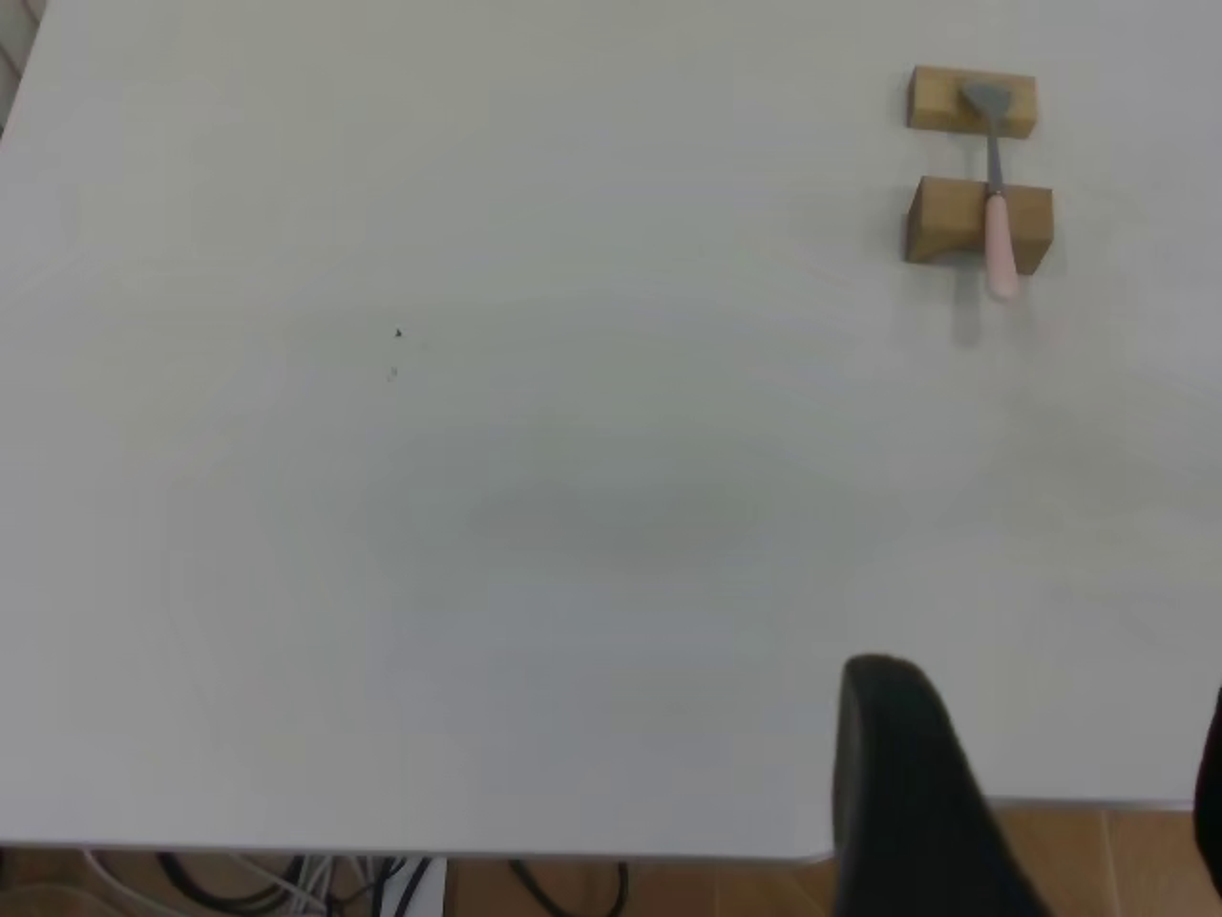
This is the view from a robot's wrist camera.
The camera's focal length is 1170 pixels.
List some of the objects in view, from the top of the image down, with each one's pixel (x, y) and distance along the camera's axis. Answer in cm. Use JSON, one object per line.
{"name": "wooden block", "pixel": [936, 100], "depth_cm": 61.1}
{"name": "pink handled spatula", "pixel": [991, 102], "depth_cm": 60.6}
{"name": "wooden block", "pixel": [946, 214], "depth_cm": 54.9}

